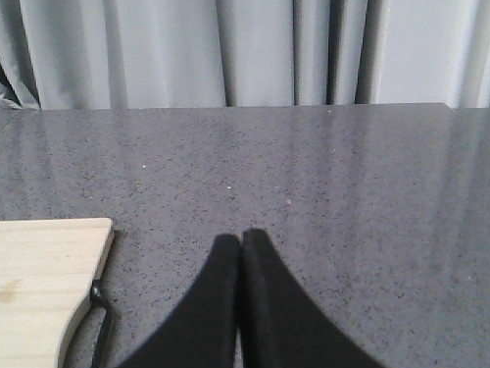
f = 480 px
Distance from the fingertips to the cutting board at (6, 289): thirty-four centimetres.
